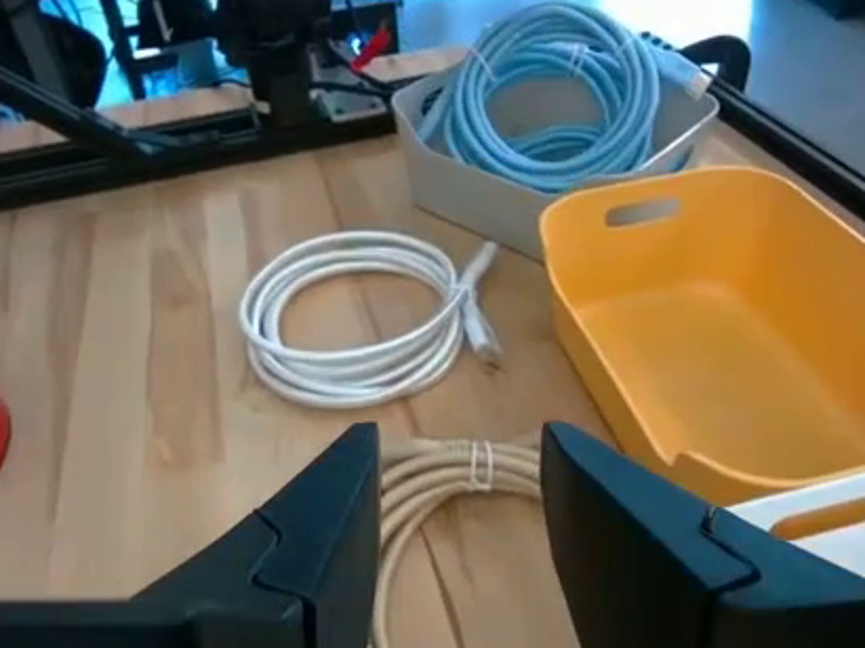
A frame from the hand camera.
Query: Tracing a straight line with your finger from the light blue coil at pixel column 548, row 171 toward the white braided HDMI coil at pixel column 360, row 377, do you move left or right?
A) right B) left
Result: B)
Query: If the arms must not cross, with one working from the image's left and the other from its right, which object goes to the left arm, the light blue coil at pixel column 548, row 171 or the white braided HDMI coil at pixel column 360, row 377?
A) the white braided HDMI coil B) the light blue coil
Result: A)
